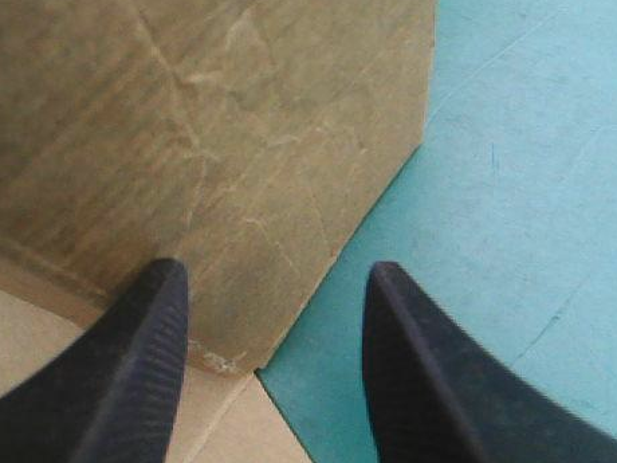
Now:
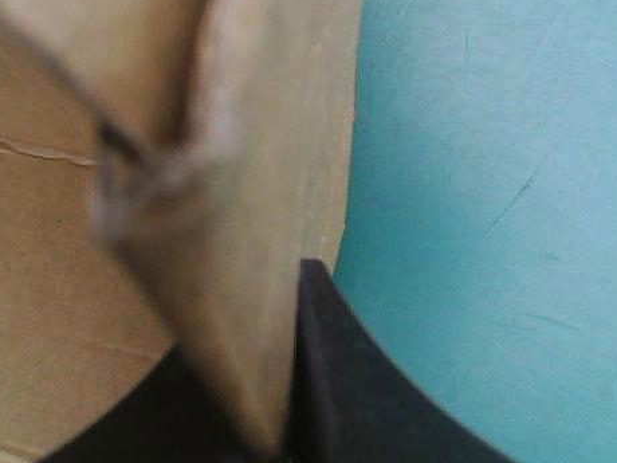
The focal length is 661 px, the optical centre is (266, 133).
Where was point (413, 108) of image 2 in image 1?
[433, 218]
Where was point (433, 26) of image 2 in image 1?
[459, 137]
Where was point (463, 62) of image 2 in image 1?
[488, 176]
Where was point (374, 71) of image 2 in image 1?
[394, 177]
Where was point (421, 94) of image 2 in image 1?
[443, 205]
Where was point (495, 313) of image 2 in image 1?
out of view
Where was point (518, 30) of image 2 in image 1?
[547, 149]
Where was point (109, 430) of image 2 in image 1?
on the gripper
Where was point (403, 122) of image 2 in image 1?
[421, 233]
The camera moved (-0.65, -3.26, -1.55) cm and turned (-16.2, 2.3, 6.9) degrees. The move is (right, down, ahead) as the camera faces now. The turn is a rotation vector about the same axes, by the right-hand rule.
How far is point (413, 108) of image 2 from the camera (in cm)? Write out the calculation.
Match in image 1: (433, 218)
Lens distortion: small
Without the rotation = (433, 218) rotated by (16.2, -2.3, -6.9) degrees = (404, 11)
Shift in y = 11 - 108 = -97 px
Pixels from centre = 11 - 133 = -122 px
Depth = (focal length * move down - pixels from centre * move ahead) / shift = (661 * (-3.26) - (-122) * (-1.55)) / (-97) = (-2154.86 - 189.1) / (-97) = -2343.96 / (-97) = 24.2 cm
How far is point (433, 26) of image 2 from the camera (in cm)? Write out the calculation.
Match in image 1: (459, 137)
Lens distortion: small
Without the rotation = (459, 137) rotated by (16.2, -2.3, -6.9) degrees = (426, -76)
Shift in y = -76 - 26 = -102 px
Pixels from centre = -76 - 133 = -209 px
Depth = (focal length * move down - pixels from centre * move ahead) / shift = (661 * (-3.26) - (-209) * (-1.55)) / (-102) = (-2154.86 - 323.95) / (-102) = -2478.81 / (-102) = 24.3 cm
